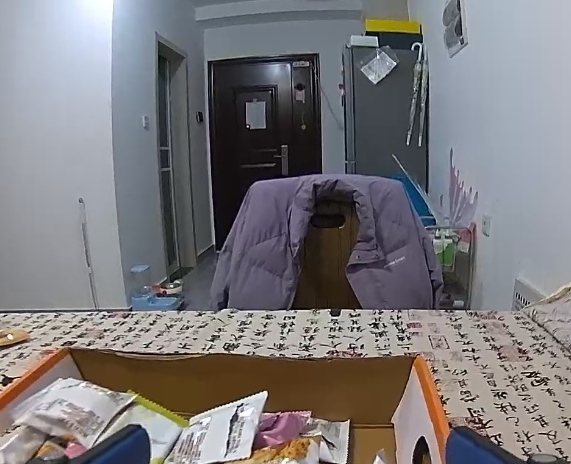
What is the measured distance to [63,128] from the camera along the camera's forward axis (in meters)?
2.649

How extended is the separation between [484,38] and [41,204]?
2716 millimetres

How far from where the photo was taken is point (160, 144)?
361.2cm

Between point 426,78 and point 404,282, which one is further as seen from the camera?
point 426,78

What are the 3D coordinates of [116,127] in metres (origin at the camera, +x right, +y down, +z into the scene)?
(-1.065, -0.701, 2.727)

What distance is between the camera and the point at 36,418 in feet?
0.852

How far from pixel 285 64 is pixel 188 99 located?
1.137 meters

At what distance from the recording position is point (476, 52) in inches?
71.61

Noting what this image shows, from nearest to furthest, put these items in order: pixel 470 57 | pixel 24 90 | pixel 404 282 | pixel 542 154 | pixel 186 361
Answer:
pixel 186 361 < pixel 404 282 < pixel 542 154 < pixel 470 57 < pixel 24 90

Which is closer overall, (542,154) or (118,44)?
(542,154)

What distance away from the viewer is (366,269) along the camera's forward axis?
1175 millimetres

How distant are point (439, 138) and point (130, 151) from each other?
199.5 centimetres

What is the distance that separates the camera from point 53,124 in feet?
8.675

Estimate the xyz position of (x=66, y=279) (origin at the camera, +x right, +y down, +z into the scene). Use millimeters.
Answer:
(-1466, 265, 2791)

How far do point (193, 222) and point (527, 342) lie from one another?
12.916 ft

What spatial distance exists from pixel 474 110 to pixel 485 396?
5.970 feet

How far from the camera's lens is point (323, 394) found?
361mm

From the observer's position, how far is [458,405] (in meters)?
0.391

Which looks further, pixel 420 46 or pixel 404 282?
pixel 420 46

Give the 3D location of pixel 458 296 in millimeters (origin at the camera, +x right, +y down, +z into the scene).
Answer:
(816, 285, 2023)

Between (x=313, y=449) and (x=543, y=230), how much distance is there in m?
1.314

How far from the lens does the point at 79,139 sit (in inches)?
104.63

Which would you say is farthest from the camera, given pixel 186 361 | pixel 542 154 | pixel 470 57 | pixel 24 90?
pixel 24 90
